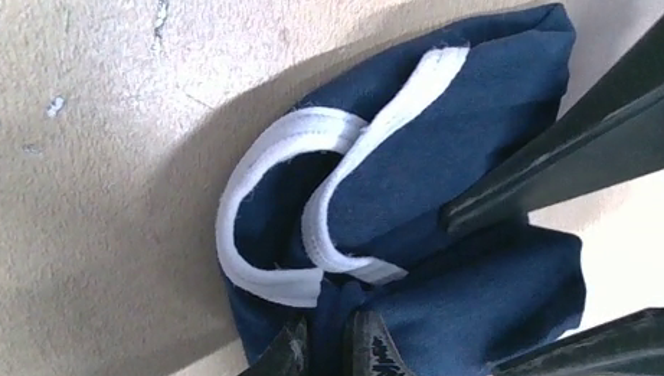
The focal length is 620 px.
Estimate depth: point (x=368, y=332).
5.0 inches.
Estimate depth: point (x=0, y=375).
4.7 inches.
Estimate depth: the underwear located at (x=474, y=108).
5.8 inches.
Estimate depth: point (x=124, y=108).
4.5 inches.
